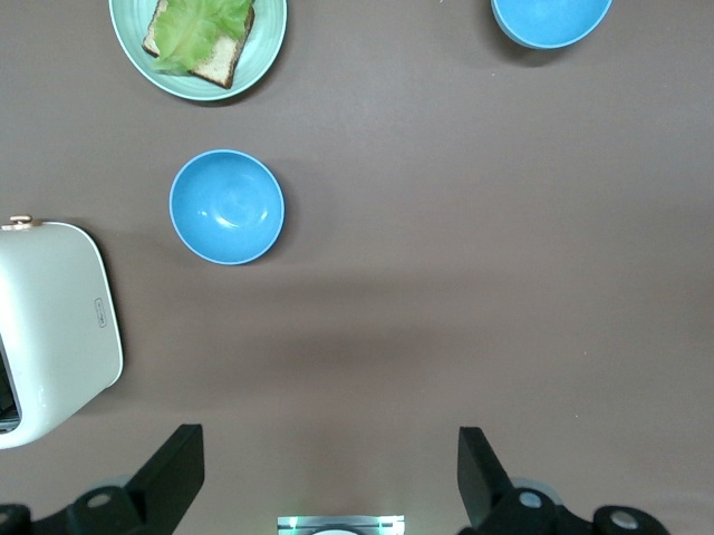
[request] For alignment with the blue bowl @ (x=227, y=205), how should the TCP move sideways and vertically in the tool frame? (in inches) Reply in plain English.
[reply] Adjust 6.3 inches left and 4.4 inches up.
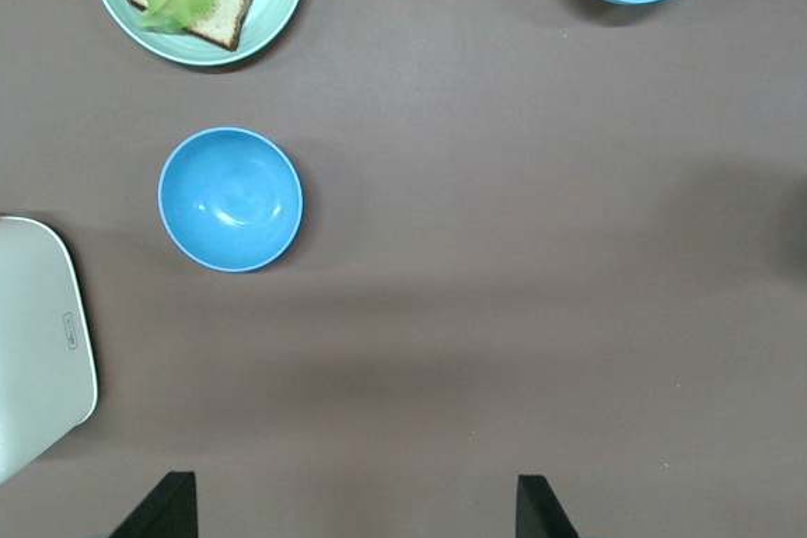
[request] For alignment with the blue bowl @ (x=229, y=187), how should the TCP move sideways and vertically in the tool frame? (in inches) Reply in plain English.
[reply] Adjust 6.1 inches left and 4.8 inches up.
